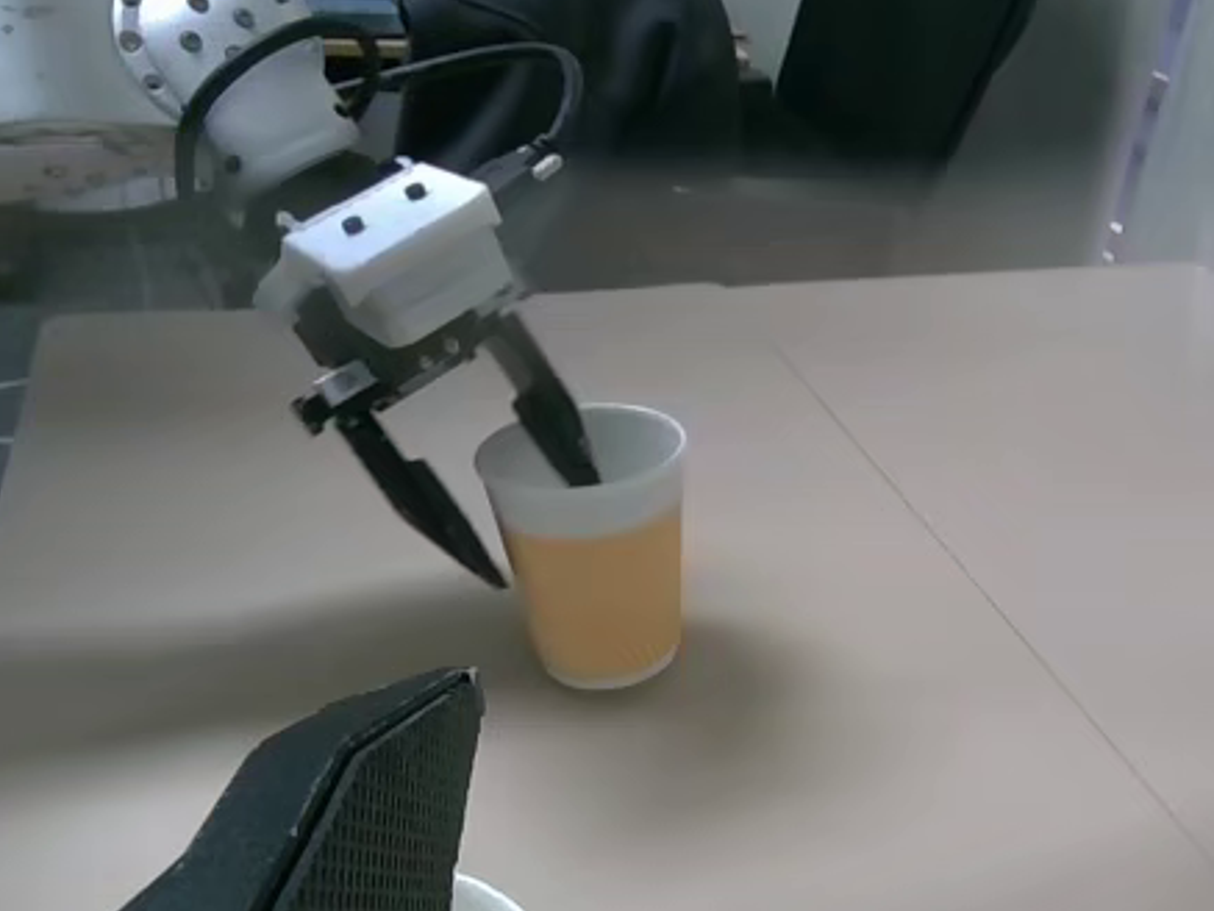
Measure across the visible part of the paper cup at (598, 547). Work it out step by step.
Real span: about 5.9 cm
Opposite edges: (506, 547), (679, 547)
Apparent span = 679 - 506 = 173 px
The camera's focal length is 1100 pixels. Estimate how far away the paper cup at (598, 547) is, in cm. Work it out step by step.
Distance from the camera = focal length * real span / apparent span = 1100 * 5.9 / 173 = 37.5 cm
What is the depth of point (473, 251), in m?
0.315
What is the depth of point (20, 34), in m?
0.326
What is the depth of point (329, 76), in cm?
34.3
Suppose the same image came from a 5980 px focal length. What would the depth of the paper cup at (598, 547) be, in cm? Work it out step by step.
Distance from the camera = focal length * real span / apparent span = 5980 * 5.9 / 173 = 203.9 cm
